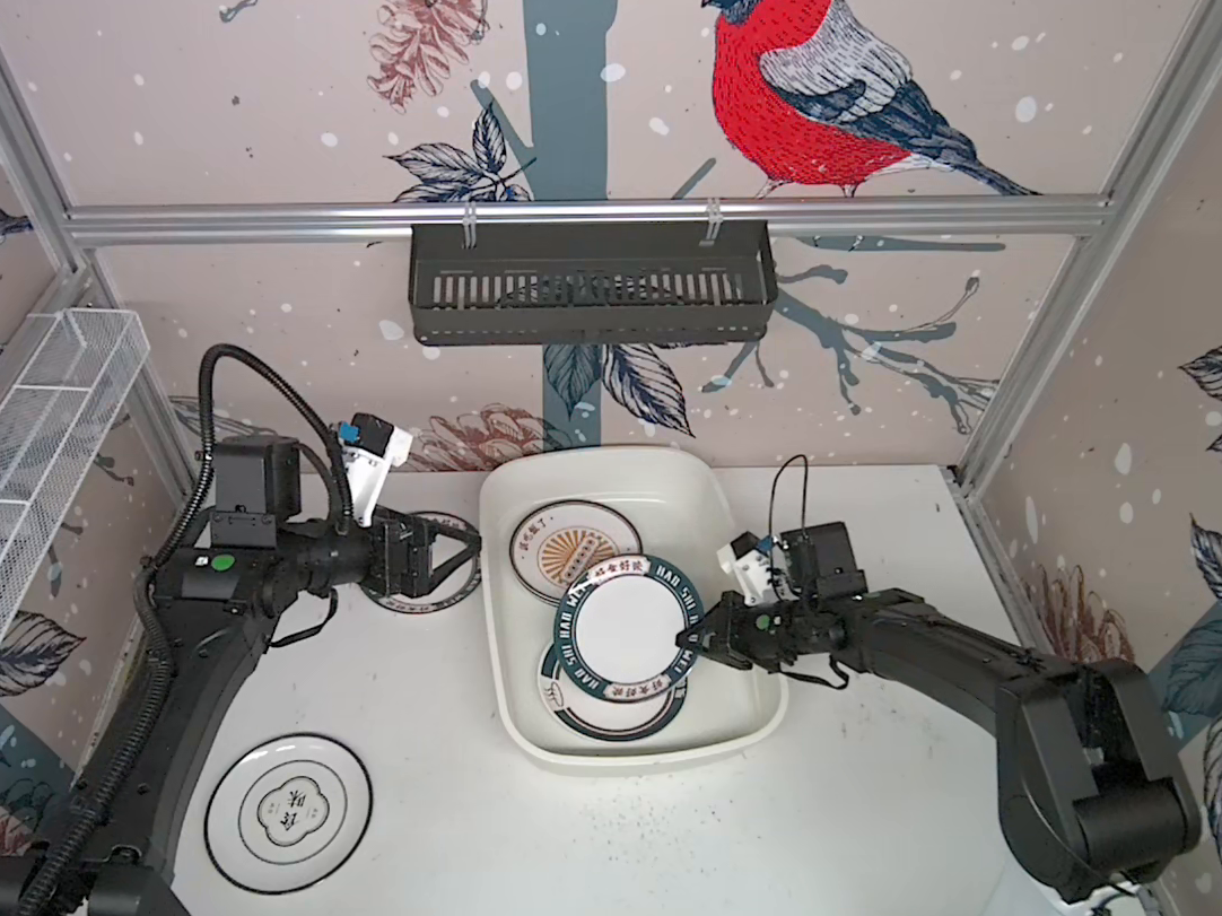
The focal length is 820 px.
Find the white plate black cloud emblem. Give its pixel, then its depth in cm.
(288, 812), 90.3 cm
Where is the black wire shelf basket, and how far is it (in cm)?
(470, 284), 95.5 cm
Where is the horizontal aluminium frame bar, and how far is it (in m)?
(1094, 226), 0.939 m
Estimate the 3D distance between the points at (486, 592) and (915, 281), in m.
0.668
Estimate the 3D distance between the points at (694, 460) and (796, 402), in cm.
19.1
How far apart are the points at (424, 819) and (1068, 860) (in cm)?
61.7
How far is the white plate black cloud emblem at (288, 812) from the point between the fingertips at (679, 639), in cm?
47.6
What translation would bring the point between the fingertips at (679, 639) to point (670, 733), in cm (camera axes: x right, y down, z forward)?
-0.9, 10.9, 0.7
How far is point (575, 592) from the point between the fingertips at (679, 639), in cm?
13.9
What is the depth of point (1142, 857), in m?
0.499
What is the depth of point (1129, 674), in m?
0.518
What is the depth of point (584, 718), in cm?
96.6
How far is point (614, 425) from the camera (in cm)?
121.7
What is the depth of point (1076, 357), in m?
1.030
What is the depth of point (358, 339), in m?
1.101
